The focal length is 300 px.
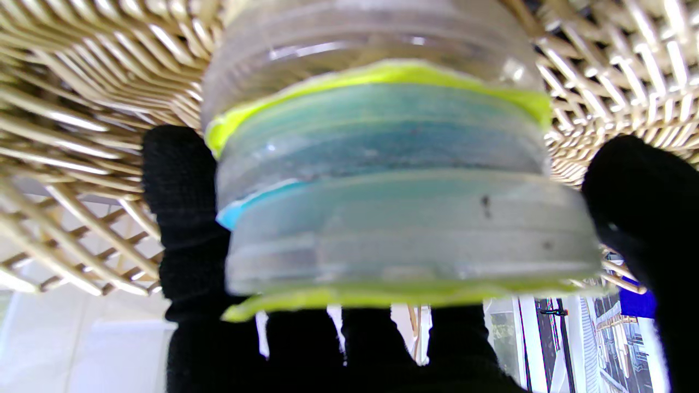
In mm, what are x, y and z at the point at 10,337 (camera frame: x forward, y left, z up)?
(238, 283, -118)

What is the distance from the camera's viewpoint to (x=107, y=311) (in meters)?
0.280

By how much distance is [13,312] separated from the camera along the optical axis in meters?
0.243

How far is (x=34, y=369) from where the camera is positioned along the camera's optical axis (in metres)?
0.241

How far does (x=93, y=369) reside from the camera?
0.263 metres

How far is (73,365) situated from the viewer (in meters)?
0.255

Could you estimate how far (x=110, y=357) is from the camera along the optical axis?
271 millimetres

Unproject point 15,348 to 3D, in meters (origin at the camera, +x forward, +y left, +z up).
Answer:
(0.238, 0.279, -0.127)

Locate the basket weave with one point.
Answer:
(82, 81)

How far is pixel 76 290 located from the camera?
10.68 inches

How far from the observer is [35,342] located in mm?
245
